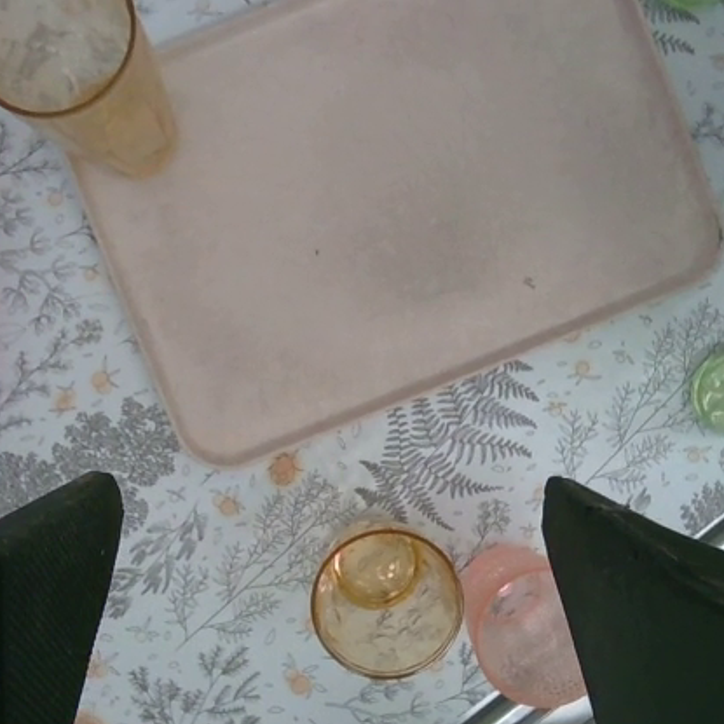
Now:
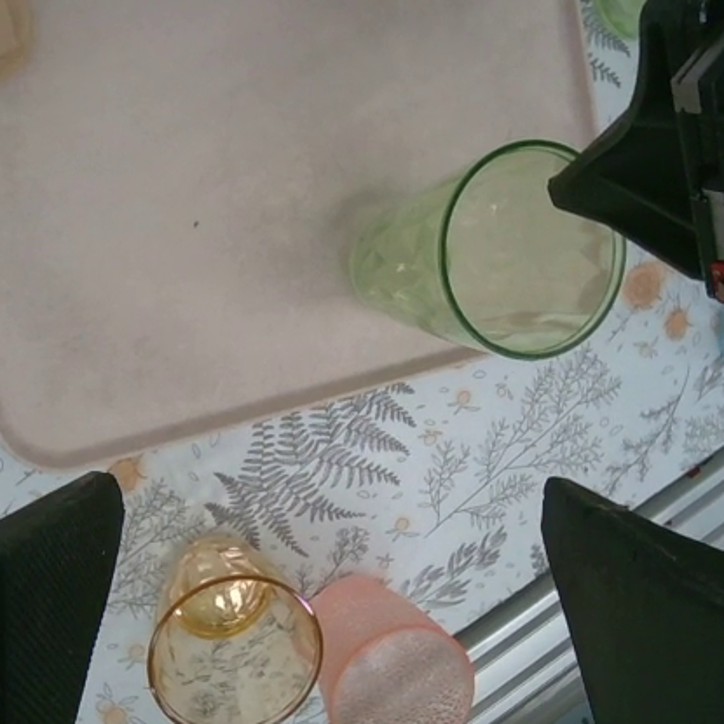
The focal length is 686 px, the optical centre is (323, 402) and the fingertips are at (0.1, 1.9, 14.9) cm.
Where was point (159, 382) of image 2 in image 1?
[303, 387]
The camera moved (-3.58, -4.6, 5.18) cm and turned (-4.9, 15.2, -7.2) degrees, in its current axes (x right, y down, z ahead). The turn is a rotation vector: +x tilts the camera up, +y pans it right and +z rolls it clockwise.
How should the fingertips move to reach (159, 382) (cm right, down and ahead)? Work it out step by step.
Match in image 1: (303, 387)
Lens distortion: small
With the camera's turn undone = (303, 387) rotated by (4.9, -15.2, 7.2) degrees = (121, 311)
Shift in y = 311 - 382 = -71 px
Pixels from centre = 311 - 402 = -91 px
Depth = (focal length * move down - pixels from centre * move ahead) / shift = (686 * (-4.6) - (-91) * 5.18) / (-71) = (-3155.6 - (-471.38)) / (-71) = -2684.22 / (-71) = 37.8 cm
Right of the camera = (x - centre x) * depth / focal length = (159 - 323) * 37.8 / 686 = -9.0 cm
Down from the camera = (y - centre y) * depth / focal length = (382 - 402) * 37.8 / 686 = -1.1 cm
Offset = (right, down, depth) - fingertips = (-9.0, -1.1, 37.8) - (0.1, 1.9, 14.9) = (-9.1, -3.0, 22.9) cm
Between the fingers? no
